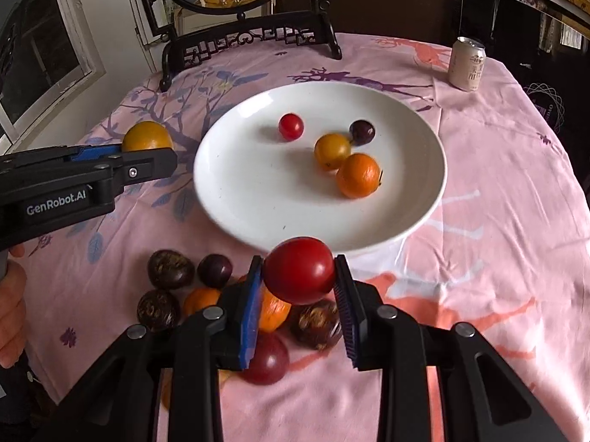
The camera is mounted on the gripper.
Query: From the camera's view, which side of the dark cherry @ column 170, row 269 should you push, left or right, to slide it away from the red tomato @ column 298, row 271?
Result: right
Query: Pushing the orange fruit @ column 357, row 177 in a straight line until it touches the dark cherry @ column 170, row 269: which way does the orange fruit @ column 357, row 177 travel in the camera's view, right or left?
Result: left
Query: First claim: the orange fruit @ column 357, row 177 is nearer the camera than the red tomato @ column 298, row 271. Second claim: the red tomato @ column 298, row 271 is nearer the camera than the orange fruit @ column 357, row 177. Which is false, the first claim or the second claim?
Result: the first claim
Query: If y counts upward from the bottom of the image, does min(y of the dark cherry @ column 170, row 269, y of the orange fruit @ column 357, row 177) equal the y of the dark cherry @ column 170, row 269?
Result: yes
